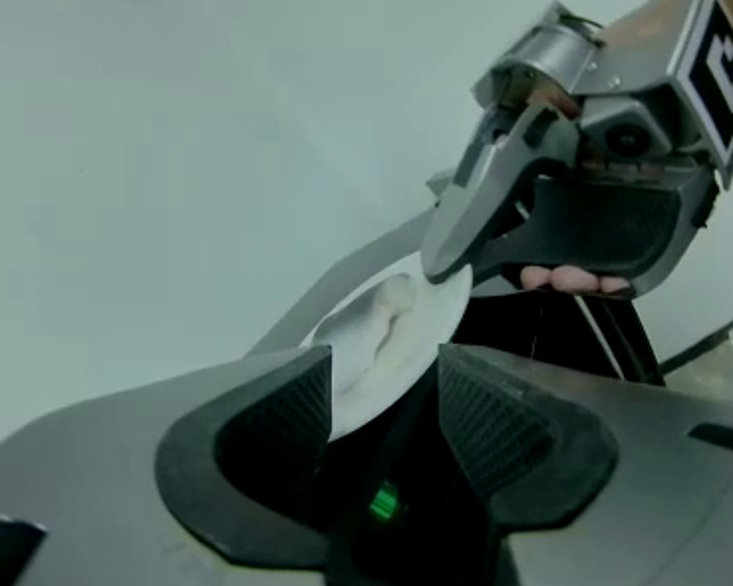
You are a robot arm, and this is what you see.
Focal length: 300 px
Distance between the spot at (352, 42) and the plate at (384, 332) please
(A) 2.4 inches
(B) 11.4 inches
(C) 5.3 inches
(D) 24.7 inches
(D) 24.7 inches

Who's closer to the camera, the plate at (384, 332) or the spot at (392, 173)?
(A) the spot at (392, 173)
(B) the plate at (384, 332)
(B) the plate at (384, 332)

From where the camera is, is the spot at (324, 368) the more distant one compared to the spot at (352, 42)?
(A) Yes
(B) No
(B) No

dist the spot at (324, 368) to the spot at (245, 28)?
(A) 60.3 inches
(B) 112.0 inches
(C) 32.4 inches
(C) 32.4 inches

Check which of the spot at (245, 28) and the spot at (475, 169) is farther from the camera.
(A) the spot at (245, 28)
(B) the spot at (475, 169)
(A) the spot at (245, 28)

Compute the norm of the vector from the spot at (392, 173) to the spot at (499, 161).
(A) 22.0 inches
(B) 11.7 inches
(A) 22.0 inches

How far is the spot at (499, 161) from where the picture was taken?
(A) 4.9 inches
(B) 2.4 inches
(A) 4.9 inches

